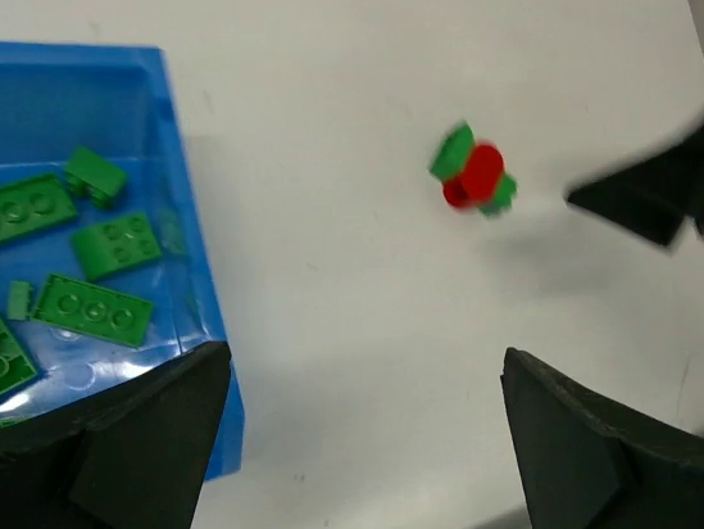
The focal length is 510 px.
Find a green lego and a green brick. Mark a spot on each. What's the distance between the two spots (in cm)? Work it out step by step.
Green lego: at (80, 307), depth: about 31.8 cm
Green brick: at (19, 208), depth: about 30.9 cm
Difference across the image: about 6.9 cm
Depth difference = 31.8 - 30.9 = 0.9 cm
Distance = sqrt(difference across the image^2 + depth difference^2) = sqrt(6.9^2 + 0.9^2) = 7.0 cm
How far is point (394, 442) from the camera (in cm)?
41.0
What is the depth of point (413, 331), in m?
0.437
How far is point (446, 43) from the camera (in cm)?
51.7
